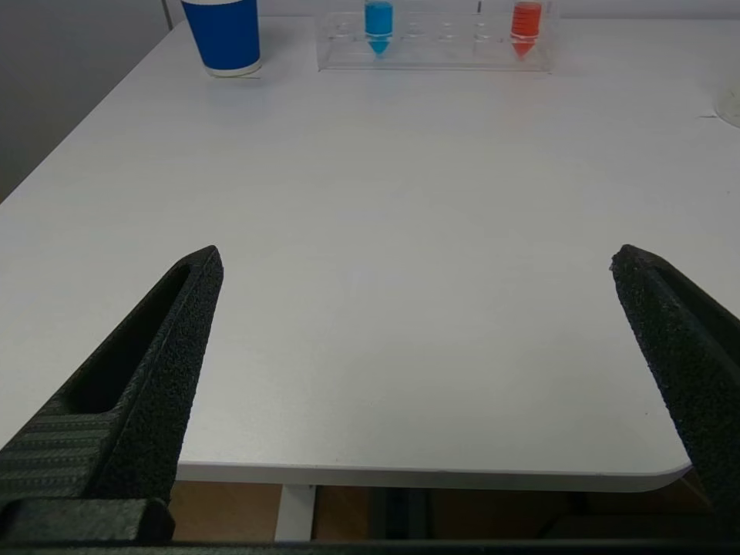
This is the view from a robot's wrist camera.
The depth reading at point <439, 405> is 23.7 cm.
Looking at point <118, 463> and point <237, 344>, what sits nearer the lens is point <118, 463>.
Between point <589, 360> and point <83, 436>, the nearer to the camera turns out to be point <83, 436>.
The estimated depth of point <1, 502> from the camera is 6.2 cm.
